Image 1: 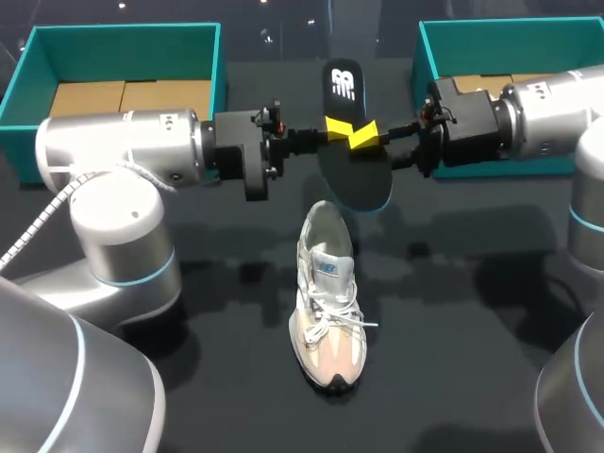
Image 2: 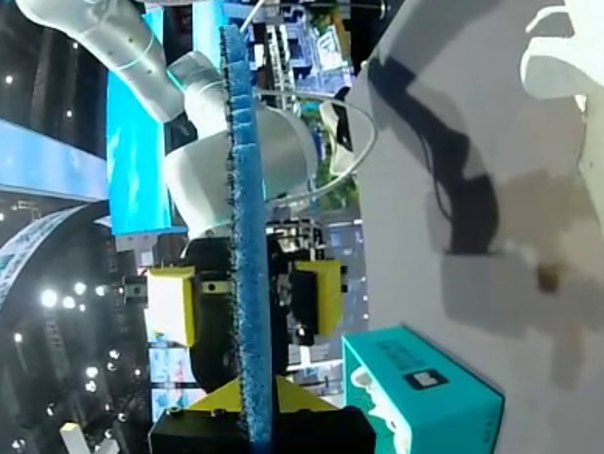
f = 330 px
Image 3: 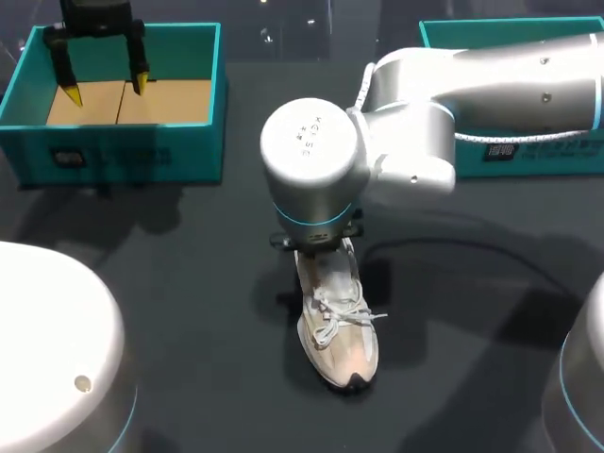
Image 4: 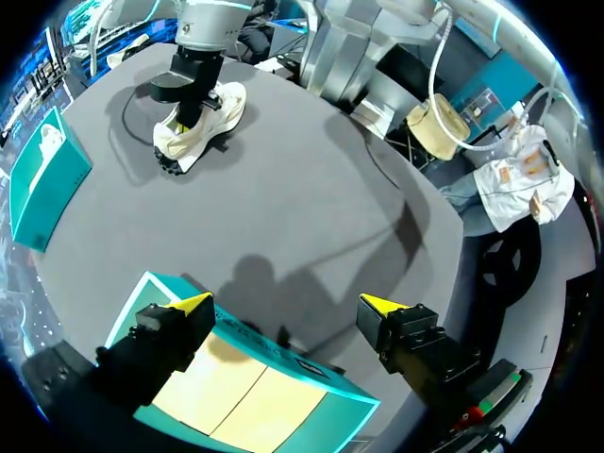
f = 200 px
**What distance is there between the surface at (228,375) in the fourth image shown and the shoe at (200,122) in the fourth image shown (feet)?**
1.5 ft.

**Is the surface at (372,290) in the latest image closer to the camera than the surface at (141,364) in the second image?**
Yes.

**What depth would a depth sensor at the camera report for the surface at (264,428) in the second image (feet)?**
0.2 ft.

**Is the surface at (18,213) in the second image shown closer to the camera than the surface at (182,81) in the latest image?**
No.

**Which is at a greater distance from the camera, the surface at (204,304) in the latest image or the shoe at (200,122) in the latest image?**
The shoe at (200,122) in the latest image.

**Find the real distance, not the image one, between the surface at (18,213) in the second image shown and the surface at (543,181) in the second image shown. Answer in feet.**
16.9 ft.

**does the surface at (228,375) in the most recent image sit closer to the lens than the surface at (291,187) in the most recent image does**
Yes.

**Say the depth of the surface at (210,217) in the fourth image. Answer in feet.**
1.2 ft.

